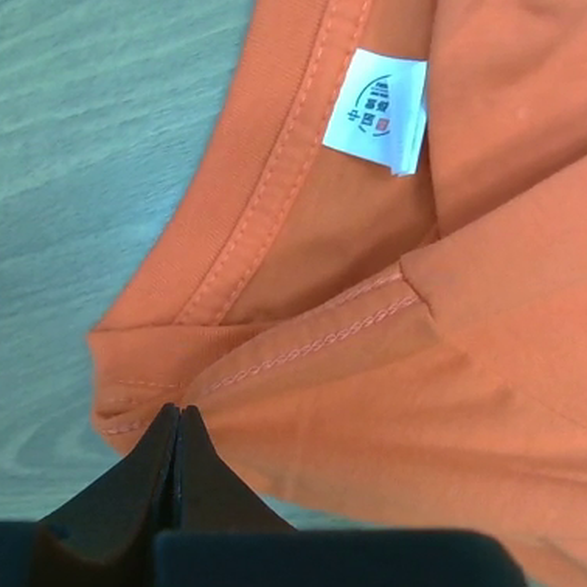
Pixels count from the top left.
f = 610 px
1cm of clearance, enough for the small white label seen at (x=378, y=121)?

No

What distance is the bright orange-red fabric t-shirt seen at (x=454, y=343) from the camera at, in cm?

15.7

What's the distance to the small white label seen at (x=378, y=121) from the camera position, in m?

0.157

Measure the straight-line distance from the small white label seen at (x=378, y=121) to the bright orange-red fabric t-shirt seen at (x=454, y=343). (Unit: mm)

61

